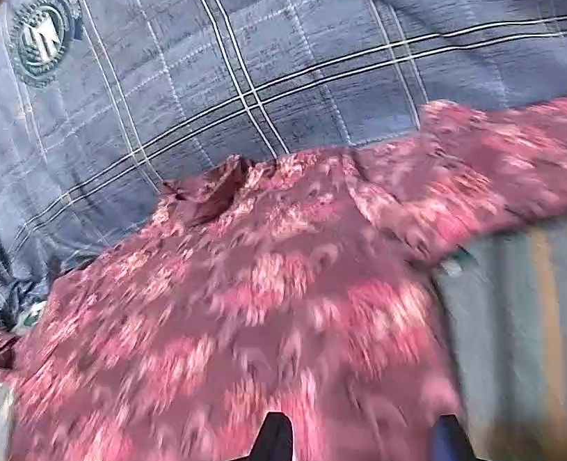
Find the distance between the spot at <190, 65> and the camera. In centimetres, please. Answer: 43.2
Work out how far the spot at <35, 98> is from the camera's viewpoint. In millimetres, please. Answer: 502
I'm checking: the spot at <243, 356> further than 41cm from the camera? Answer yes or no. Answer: No
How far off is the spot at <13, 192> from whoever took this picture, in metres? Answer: 0.568
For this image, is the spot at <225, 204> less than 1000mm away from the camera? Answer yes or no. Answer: Yes
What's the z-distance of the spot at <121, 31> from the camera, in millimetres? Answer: 440
